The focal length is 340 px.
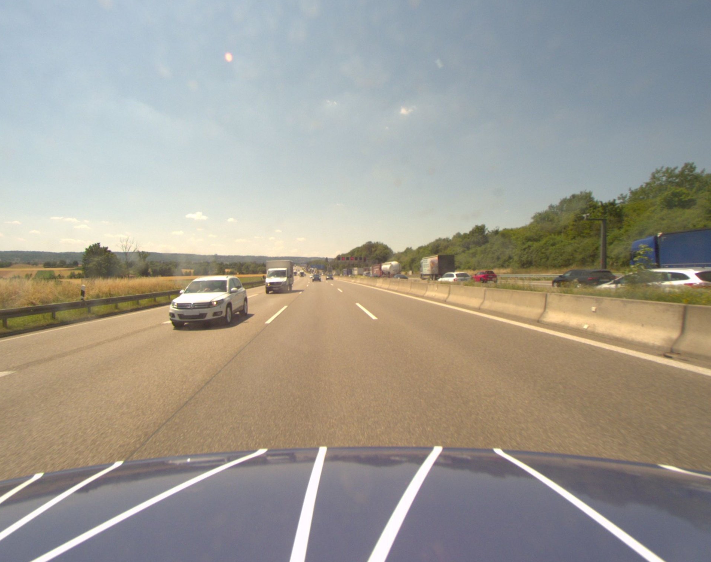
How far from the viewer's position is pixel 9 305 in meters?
13.1

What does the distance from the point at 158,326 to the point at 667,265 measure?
35.2 meters

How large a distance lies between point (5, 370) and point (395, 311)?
39.3 ft

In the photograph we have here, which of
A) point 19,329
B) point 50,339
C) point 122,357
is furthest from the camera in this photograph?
point 19,329

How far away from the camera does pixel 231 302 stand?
445 inches

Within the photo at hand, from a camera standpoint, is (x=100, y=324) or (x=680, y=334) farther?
(x=100, y=324)

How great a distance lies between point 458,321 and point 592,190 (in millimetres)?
87936

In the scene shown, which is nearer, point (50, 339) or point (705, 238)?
point (50, 339)

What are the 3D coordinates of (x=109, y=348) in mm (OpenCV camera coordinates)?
(-6262, 1713, 8028)

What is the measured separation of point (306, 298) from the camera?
76.4ft

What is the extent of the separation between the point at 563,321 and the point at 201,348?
29.2ft

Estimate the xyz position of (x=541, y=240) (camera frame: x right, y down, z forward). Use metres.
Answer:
(30.96, -6.90, 61.21)

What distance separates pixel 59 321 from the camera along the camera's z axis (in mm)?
12155

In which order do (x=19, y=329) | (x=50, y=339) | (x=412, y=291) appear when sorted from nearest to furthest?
(x=50, y=339)
(x=19, y=329)
(x=412, y=291)

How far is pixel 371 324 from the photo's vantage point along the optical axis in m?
11.0

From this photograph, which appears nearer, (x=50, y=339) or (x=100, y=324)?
(x=50, y=339)

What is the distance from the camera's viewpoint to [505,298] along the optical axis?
463 inches

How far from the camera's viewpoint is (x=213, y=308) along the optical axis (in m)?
10.1

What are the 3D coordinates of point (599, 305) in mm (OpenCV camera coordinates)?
(5236, 536, 7991)

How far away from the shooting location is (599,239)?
164 feet

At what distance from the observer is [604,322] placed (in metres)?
7.82

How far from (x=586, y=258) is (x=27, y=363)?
5903cm

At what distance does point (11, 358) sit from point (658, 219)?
60.3m
